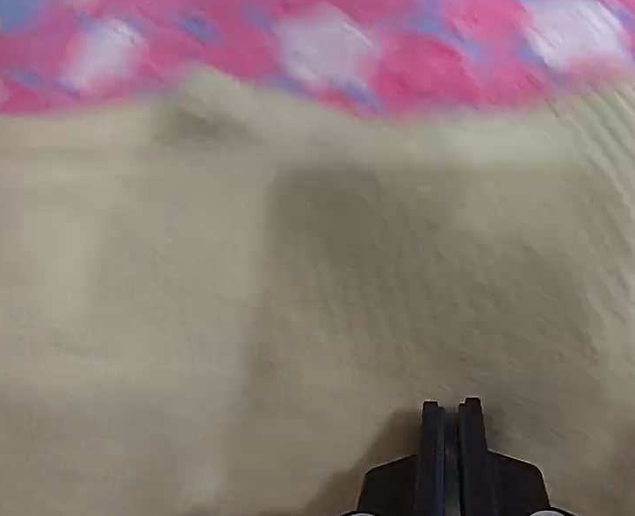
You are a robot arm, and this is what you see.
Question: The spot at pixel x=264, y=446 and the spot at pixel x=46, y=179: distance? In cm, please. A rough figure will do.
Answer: 14

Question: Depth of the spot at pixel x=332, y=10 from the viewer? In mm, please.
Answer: 208

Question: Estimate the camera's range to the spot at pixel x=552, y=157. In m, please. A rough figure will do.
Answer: 0.14

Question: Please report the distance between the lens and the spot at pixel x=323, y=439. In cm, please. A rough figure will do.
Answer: 14

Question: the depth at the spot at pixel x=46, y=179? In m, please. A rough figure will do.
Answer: 0.20

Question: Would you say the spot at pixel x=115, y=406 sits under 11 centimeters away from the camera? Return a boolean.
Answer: False

